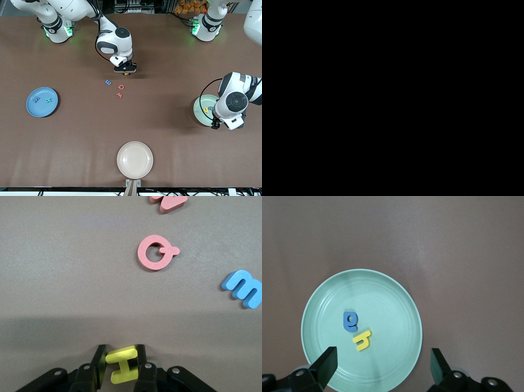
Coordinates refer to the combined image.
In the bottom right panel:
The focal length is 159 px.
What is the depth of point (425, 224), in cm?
26.5
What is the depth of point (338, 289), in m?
0.274
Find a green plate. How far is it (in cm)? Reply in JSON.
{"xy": [385, 278], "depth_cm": 25.0}
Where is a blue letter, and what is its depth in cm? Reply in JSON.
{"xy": [349, 322], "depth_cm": 26.6}
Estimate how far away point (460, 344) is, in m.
0.249
